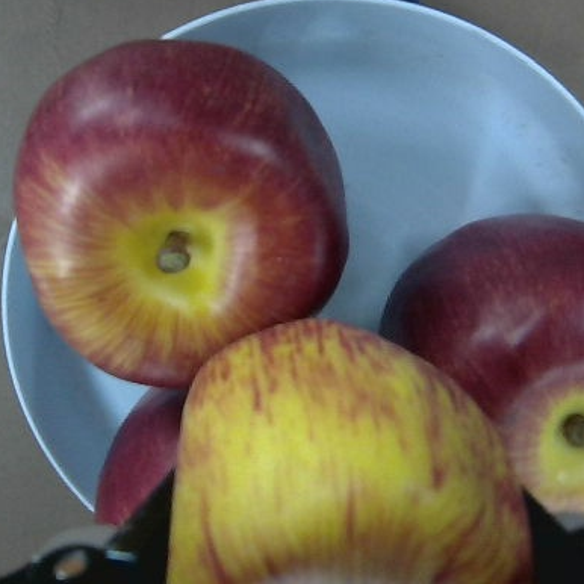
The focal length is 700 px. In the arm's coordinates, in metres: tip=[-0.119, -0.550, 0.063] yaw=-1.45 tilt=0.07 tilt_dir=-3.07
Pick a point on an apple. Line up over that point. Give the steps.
Apple: pixel (344, 463)
Where the gripper would land: (316, 369)
Error right in the picture ≈ 0.000 m
Error up in the picture ≈ 0.033 m (as if seen from straight overhead; perspective puts the point's pixel below the landing spot)
Picture right, in the arm's axes = (cos(yaw), sin(yaw)) = (cos(-1.45), sin(-1.45)) = (0.121, -0.993)
Picture up, in the arm's axes = (-sin(yaw), cos(yaw)) = (0.993, 0.121)
Move = error right × picture right + error up × picture up = 0.000 × (0.121, -0.993) + 0.033 × (0.993, 0.121) = (0.033, 0.004) m
Goal = tip + move = (-0.119, -0.550) + (0.033, 0.004) = (-0.086, -0.546) m
Length of the move = √(0.033² + 0.004²) = 0.033 m
Lined up before moving (within 0.02 m)? 0.033 ≥ 0.02, so no
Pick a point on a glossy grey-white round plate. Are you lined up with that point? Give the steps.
Glossy grey-white round plate: pixel (471, 114)
Where the gripper would land: (316, 369)
Error right in the picture ≈ 0.043 m
Error up in the picture ≈ 0.079 m
Picture right, in the arm's axes = (cos(yaw), sin(yaw)) = (cos(-1.45), sin(-1.45)) = (0.121, -0.993)
Picture up, in the arm's axes = (-sin(yaw), cos(yaw)) = (0.993, 0.121)
Move = error right × picture right + error up × picture up = 0.043 × (0.121, -0.993) + 0.079 × (0.993, 0.121) = (0.084, -0.033) m
Goal = tip + move = (-0.119, -0.550) + (0.084, -0.033) = (-0.035, -0.583) m
Length of the move = √(0.084² + (-0.033)²) = 0.090 m
Lined up (within 0.02 m)? 0.090 ≥ 0.02, so no
